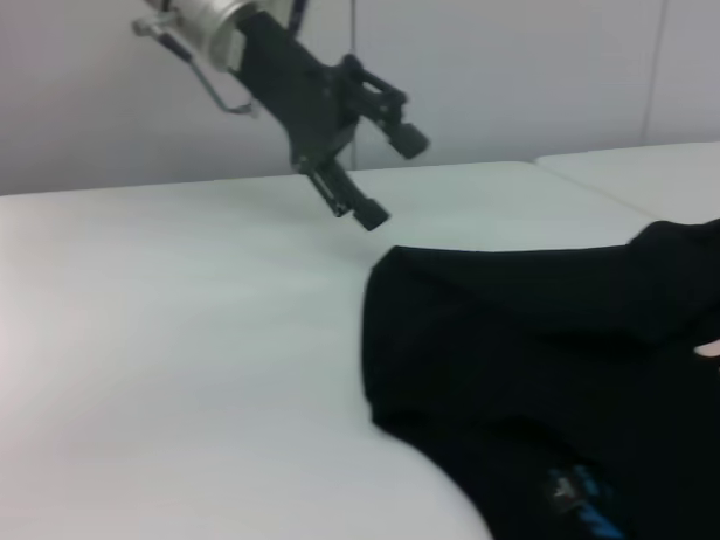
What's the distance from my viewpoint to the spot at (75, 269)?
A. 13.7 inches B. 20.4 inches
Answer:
B.
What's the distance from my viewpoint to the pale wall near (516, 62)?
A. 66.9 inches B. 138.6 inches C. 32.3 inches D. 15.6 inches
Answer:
C.
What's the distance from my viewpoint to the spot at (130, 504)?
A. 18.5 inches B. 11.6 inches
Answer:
B.
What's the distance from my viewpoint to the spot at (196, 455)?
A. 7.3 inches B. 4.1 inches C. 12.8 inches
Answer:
C.
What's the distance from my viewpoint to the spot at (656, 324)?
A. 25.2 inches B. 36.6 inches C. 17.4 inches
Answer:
C.
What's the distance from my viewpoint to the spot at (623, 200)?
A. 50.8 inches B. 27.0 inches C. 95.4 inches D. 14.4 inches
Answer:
B.
